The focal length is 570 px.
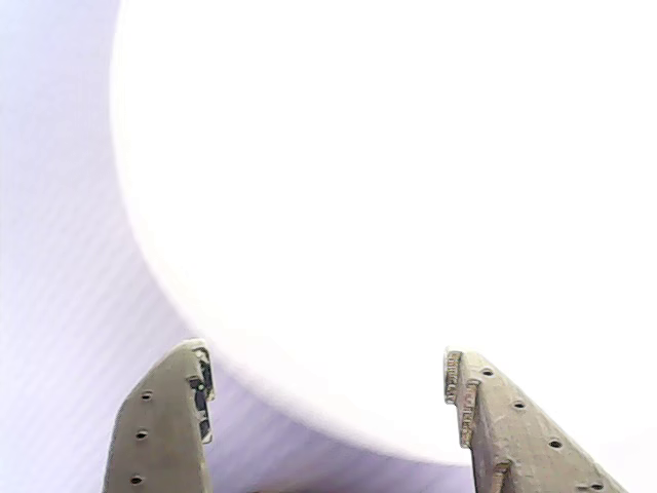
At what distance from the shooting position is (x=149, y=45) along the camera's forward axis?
219 mm

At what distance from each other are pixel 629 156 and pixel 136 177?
0.194 metres

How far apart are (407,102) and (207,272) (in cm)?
10.0

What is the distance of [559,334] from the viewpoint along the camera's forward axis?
176 mm

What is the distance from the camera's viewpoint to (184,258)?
216 millimetres

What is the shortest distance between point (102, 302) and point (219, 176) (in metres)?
0.077

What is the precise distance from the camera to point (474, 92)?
0.178 meters

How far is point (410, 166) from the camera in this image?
188 millimetres

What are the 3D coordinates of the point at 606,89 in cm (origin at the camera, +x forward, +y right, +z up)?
(16.5, 7.8, 5.1)

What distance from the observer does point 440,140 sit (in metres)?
0.183

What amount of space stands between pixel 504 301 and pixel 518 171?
4.3cm

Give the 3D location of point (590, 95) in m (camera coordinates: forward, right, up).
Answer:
(0.167, 0.073, 0.049)

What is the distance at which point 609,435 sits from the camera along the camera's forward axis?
17.0cm

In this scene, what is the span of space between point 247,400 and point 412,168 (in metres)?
0.110

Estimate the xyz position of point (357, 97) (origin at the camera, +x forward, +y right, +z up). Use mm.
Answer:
(191, -4, 51)

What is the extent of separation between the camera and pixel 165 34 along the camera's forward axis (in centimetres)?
21.5

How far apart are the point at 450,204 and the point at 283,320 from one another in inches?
2.93

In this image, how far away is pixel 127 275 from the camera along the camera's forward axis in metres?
0.219
